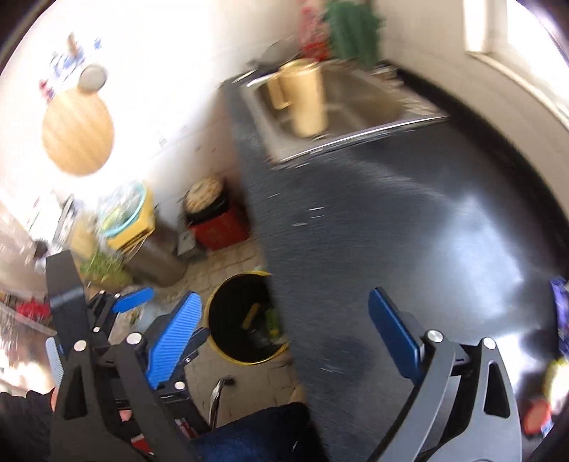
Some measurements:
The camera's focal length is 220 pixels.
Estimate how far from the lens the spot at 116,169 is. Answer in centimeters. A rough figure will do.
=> Along the camera's viewing axis, the spot at 116,169 is 84 cm out.
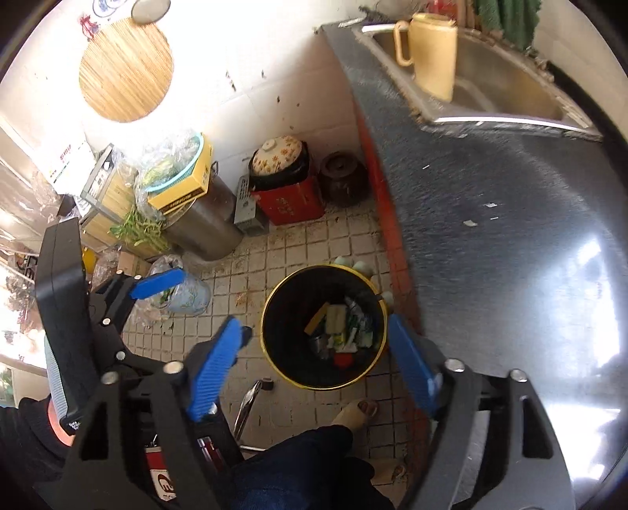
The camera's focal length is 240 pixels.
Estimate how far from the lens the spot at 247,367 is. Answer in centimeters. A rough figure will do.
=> Along the camera's viewing axis, the spot at 247,367 is 92 cm out.
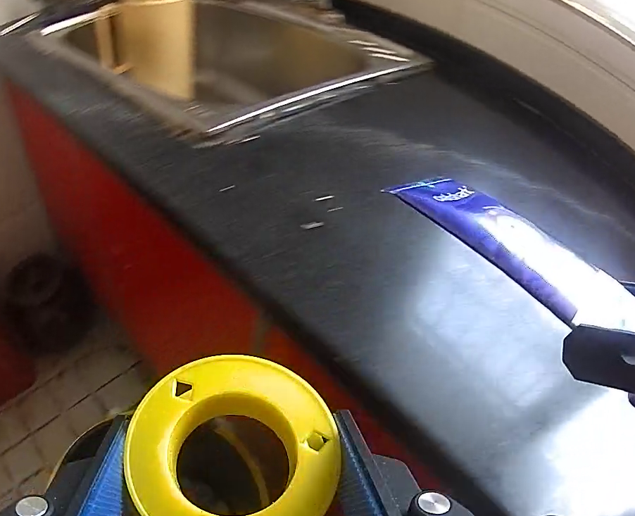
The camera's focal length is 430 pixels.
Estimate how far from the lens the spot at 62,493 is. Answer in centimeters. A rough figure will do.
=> Along the camera's viewing axis, the spot at 62,493 is 7 cm out.
